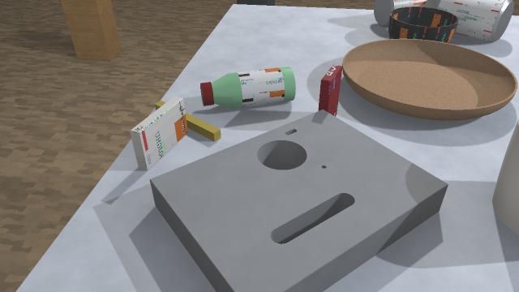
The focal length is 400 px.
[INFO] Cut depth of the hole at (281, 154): 3 centimetres
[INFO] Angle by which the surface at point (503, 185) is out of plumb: 5 deg
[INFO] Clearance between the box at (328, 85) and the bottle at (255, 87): 4 centimetres
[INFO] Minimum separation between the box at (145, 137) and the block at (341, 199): 5 centimetres
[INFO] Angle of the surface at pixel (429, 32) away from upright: 2 deg
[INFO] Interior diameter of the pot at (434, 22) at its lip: 11 centimetres
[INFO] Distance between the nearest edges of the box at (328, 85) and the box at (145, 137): 16 centimetres
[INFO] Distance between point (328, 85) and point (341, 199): 15 centimetres
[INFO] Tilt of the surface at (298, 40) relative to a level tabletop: 0 deg
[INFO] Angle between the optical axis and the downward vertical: 54 deg
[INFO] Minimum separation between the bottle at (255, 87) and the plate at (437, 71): 8 centimetres
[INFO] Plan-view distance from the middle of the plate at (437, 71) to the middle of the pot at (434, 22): 18 centimetres
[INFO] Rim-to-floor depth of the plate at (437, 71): 3 centimetres
